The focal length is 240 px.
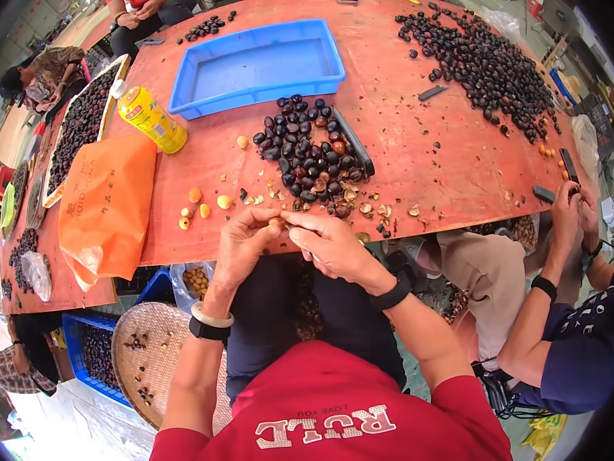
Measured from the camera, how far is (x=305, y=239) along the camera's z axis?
0.30 metres

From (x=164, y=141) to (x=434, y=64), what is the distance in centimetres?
65.8

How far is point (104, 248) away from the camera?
0.30m

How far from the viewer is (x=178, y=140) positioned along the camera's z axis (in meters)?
0.40

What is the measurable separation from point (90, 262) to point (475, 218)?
72.9 centimetres

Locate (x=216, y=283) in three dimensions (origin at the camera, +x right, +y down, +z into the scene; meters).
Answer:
(-0.121, 0.072, 0.295)

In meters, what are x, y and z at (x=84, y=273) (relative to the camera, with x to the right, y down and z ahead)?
(-0.472, 0.097, 0.329)

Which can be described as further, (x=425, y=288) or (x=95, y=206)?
(x=425, y=288)

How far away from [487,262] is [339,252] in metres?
0.27

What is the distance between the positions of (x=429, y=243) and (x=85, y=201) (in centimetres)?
94.3

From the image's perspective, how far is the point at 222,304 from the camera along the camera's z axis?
0.30 meters

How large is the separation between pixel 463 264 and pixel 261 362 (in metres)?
0.43

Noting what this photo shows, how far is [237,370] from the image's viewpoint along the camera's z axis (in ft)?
1.25

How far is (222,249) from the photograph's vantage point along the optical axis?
0.30 meters

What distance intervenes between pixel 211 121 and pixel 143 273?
59.9 cm

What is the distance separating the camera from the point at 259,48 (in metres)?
0.47

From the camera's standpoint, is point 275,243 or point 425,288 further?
point 425,288

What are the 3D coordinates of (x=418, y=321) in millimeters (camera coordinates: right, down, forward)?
(150, 122, 275)

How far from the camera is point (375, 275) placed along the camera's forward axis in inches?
10.79

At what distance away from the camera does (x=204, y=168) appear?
416 mm
